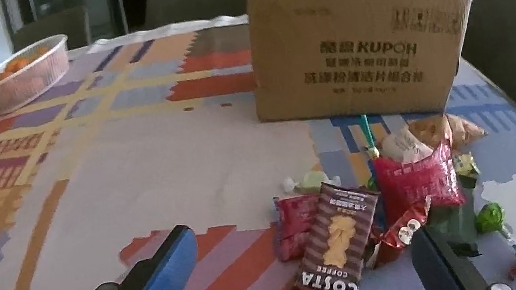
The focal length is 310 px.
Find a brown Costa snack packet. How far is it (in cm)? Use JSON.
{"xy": [331, 269], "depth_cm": 19.1}
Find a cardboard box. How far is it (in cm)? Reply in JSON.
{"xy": [339, 41], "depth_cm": 28.5}
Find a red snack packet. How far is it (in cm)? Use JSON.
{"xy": [406, 186], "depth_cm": 21.9}
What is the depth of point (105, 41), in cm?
65.8
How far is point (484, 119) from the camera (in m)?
0.348
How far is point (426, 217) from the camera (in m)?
0.212
